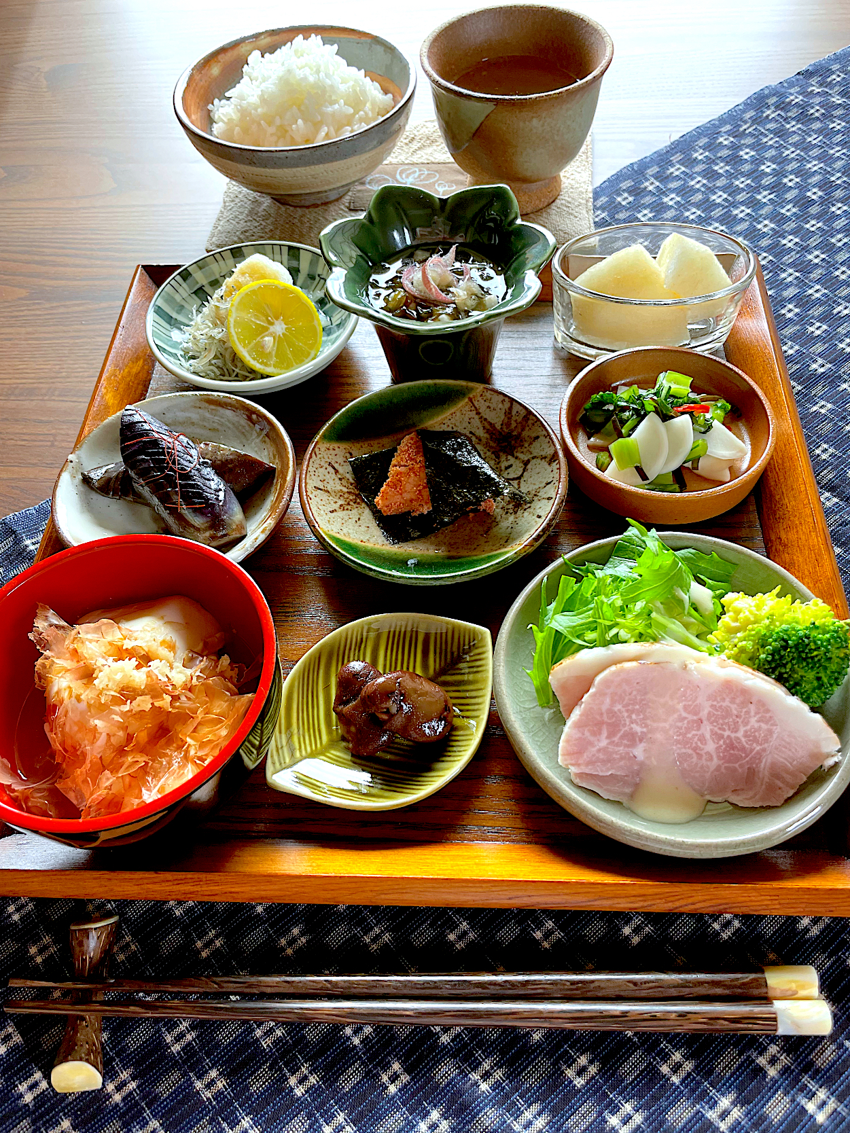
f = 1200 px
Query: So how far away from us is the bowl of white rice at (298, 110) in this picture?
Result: Approx. 57 centimetres.
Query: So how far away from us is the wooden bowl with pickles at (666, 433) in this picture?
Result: Approx. 44 centimetres.
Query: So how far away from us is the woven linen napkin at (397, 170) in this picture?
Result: Approx. 63 centimetres.
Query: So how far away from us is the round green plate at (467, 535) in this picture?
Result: Approx. 44 centimetres.
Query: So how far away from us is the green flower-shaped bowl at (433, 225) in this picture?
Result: Approx. 49 centimetres.
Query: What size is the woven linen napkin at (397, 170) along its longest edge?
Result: Approx. 19 centimetres.
